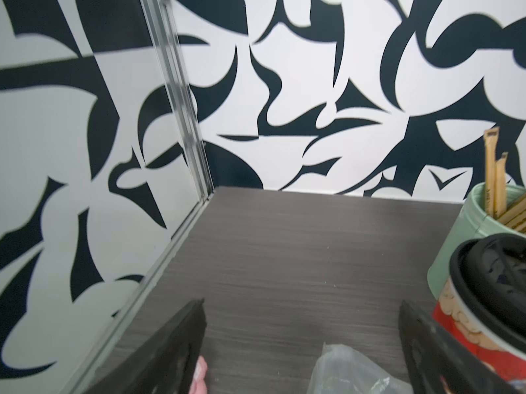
1. I need to center on the mint-green cup at (x=473, y=226). Shift left or right? Format: JSON
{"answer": "right"}
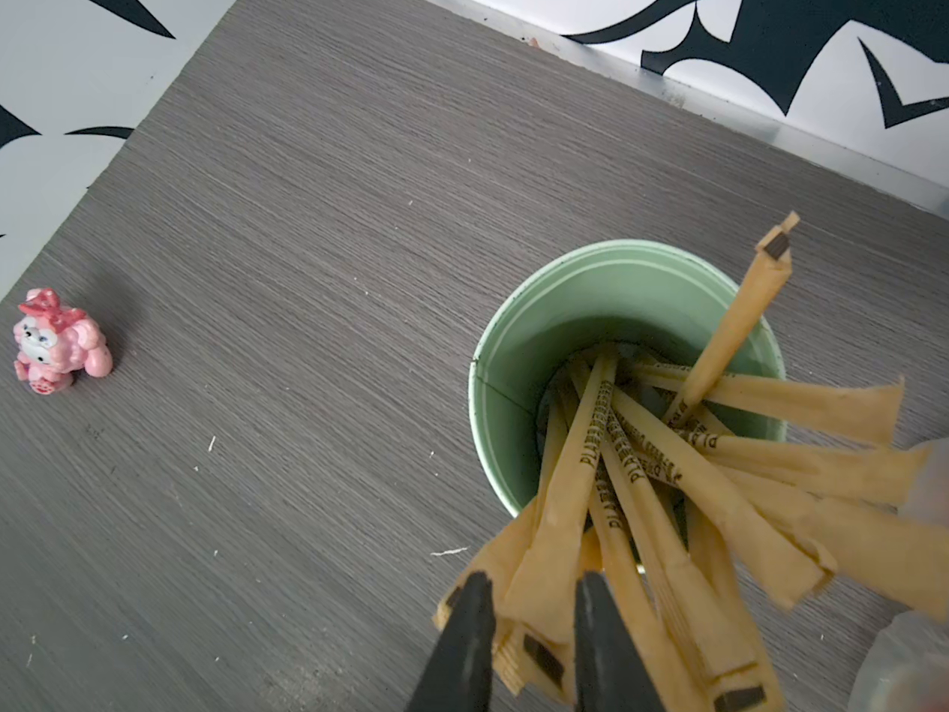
2. I need to center on the mint-green cup at (x=626, y=289). Shift left or right? Format: JSON
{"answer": "right"}
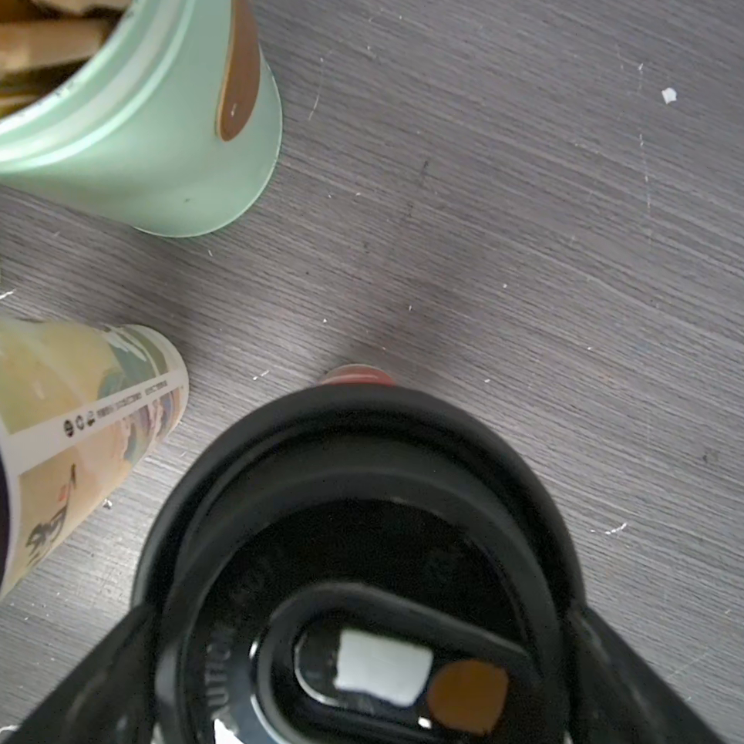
3. I need to center on the mint-green cup at (x=116, y=145). Shift left or right? Format: JSON
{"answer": "left"}
